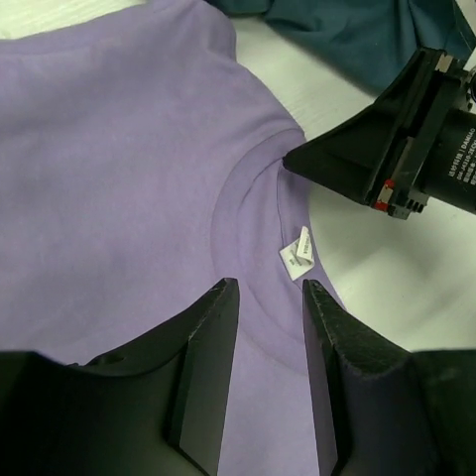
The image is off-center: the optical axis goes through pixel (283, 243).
- Give the label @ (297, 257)'s location relative to the fingertip point as (x, y, z) in millimeters; axes follow the camera with x right, y down, z forward.
= (16, -6, 153)
